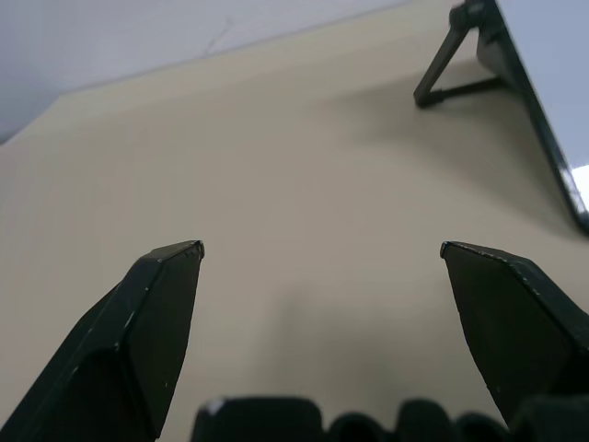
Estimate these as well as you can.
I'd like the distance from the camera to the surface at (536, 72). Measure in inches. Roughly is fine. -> 7
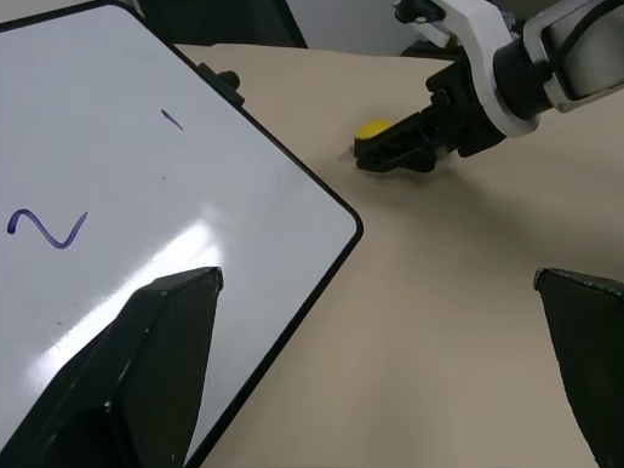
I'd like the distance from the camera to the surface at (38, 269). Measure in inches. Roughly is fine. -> 7
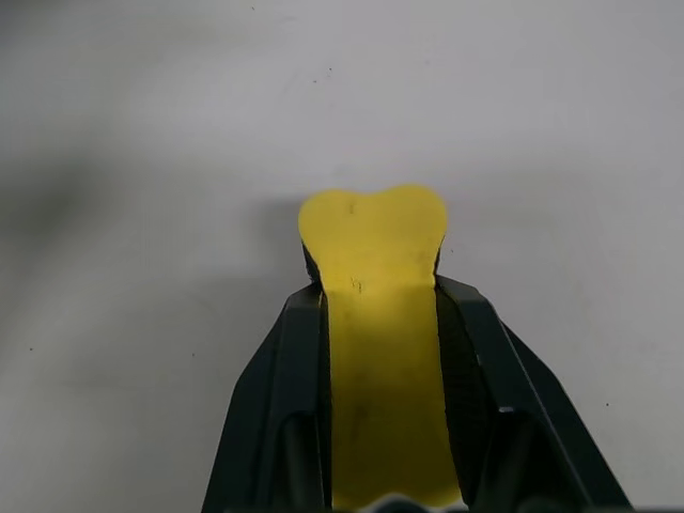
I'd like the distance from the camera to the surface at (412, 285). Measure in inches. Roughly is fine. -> 4
